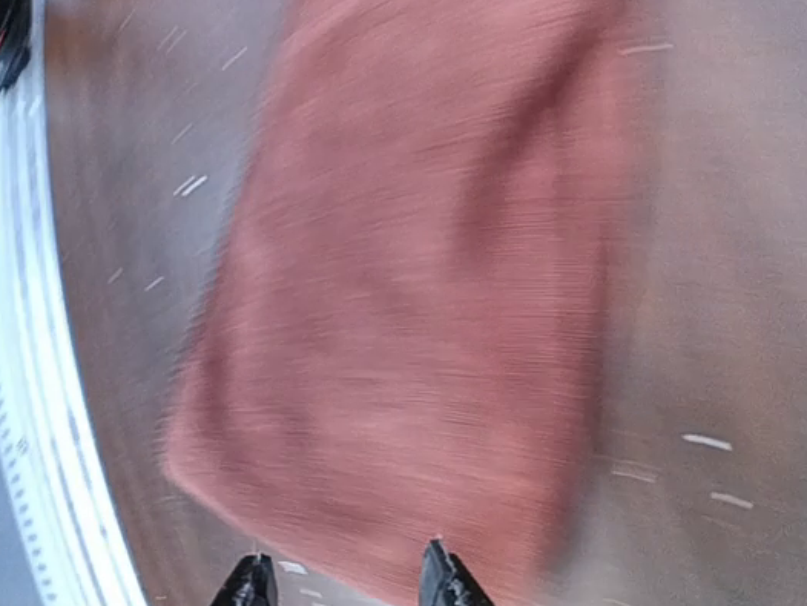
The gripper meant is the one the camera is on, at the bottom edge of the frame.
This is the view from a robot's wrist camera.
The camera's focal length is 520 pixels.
Counting only the direction the gripper points, the cloth near (385, 388) is ahead of the jaw tips by 0.088 metres.
Measured against the claw, the cloth near (385, 388) lies right.
